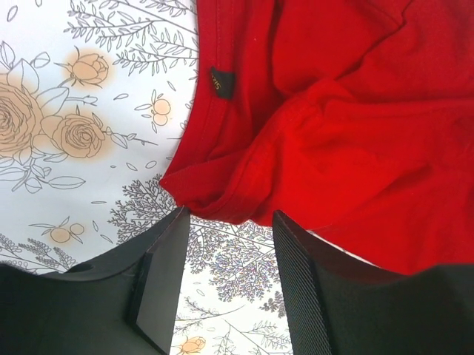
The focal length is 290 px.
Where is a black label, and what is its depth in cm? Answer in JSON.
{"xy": [223, 79], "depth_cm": 17.6}
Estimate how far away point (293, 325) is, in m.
0.097
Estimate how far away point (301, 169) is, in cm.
17.4
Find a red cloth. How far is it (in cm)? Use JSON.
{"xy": [343, 132], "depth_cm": 19.0}
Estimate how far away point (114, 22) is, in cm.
16.0
